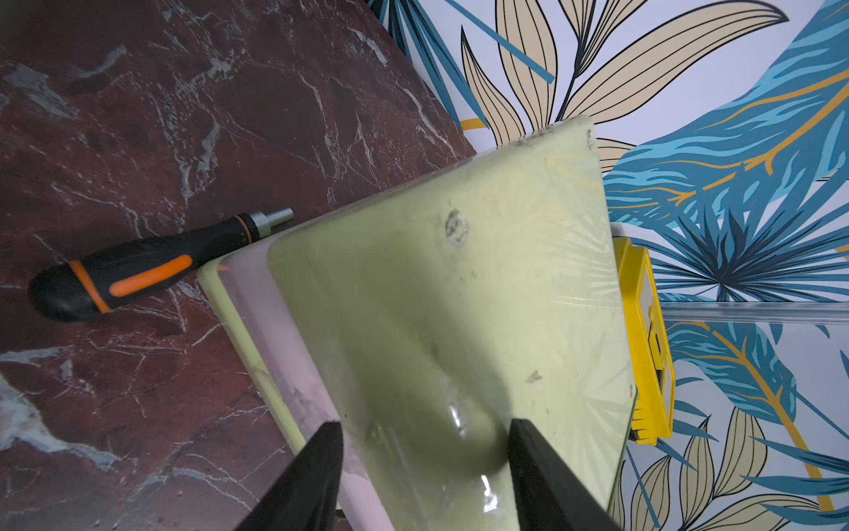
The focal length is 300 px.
(1) For alignment with the orange-and-black screwdriver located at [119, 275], would you move the gripper left or right? Reply in plain English.
Solution: My answer: left.
(2) How much reach is still needed along the approach axis to get level with the orange-and-black screwdriver? Reply in plain English.
Solution: That'd be 3.6 inches.
